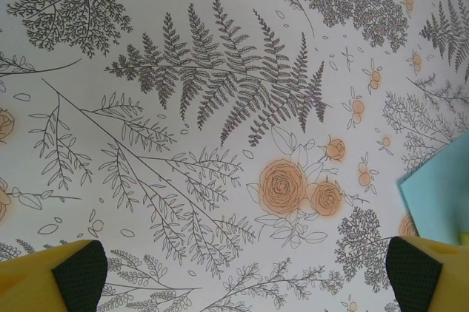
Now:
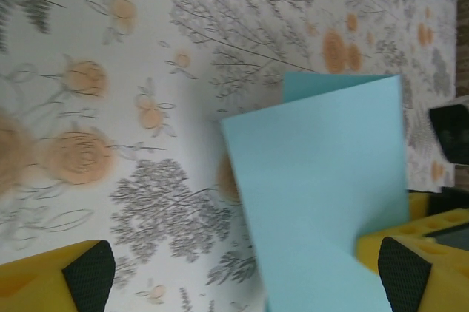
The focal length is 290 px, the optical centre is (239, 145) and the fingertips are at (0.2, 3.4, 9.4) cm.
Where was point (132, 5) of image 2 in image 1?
[363, 105]
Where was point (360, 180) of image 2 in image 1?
out of view
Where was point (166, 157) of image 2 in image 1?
[369, 208]
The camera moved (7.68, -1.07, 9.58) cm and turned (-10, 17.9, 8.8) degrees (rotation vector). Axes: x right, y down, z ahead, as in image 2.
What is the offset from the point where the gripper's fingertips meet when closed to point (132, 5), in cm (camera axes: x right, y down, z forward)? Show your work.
Same point in image 1: (363, 105)
Lens distortion: small
Corrected for the turn = (363, 105) rotated by (10, -17.9, -8.8) degrees = (258, 45)
Parallax in x = 258 - 132 = 126 px
Pixels from centre = 258 - 239 = 19 px
Depth = (focal length · move right - pixels from centre · move ahead) / parallax = (290 · 7.68 - 19 · 9.58) / 126 = (2227.2 - 182.02) / 126 = 2045.18 / 126 = 16.2 cm
Right of the camera ≈ -6.1 cm
Down from the camera ≈ -8.0 cm
From the fingertips = (right, down, depth) - fingertips = (-6.1, -8.0, 16.2) - (0.2, 3.4, 9.4) = (-6.3, -11.4, 6.8) cm
Between the fingers? no
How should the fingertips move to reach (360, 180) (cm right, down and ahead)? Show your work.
Same point in image 1: out of view, so can't triangulate
Depth ≈ 16.5 cm
Right of the camera = (x - centre x) · depth / focal length = (360 - 239) · 16.5 / 290 = 6.9 cm
Down from the camera = (y - centre y) · depth / focal length = (180 - 145) · 16.5 / 290 = 2.0 cm
From the fingertips = (right, down, depth) - fingertips = (6.9, 2.0, 16.5) - (0.2, 3.4, 9.4) = (6.7, -1.4, 7.1) cm
Between the fingers? no
